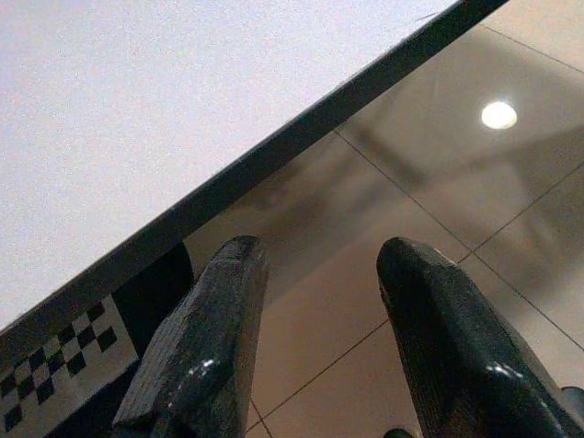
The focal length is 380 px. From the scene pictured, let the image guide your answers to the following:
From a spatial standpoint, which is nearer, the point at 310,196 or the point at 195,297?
the point at 195,297

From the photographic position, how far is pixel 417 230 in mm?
818

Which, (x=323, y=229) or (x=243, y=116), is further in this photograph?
(x=323, y=229)

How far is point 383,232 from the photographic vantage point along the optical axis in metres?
0.84

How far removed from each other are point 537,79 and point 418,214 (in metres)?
0.45

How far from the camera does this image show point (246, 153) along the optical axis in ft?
0.46

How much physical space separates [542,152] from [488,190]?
0.15 metres

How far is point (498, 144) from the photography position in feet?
2.79

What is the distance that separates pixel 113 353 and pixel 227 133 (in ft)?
1.84

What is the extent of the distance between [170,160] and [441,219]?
76.7cm

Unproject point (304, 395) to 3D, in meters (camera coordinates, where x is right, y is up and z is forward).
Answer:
(0.025, -0.347, 0.737)

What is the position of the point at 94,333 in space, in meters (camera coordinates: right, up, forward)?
(-0.324, -0.187, 0.612)

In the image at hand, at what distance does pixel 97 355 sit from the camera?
59.3 cm

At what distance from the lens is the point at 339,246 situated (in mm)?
852

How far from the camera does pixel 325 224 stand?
887 millimetres

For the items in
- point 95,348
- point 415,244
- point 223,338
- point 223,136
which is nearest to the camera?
point 223,338

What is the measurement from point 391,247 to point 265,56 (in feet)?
0.36

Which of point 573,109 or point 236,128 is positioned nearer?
point 236,128

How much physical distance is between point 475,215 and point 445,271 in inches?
32.12

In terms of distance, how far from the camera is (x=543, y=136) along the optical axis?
2.731ft

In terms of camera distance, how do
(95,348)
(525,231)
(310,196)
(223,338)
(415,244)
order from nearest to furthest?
(223,338) → (415,244) → (95,348) → (525,231) → (310,196)

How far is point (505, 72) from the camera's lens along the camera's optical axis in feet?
3.02

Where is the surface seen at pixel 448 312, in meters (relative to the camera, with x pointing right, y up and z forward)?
(0.027, -0.016, 0.064)
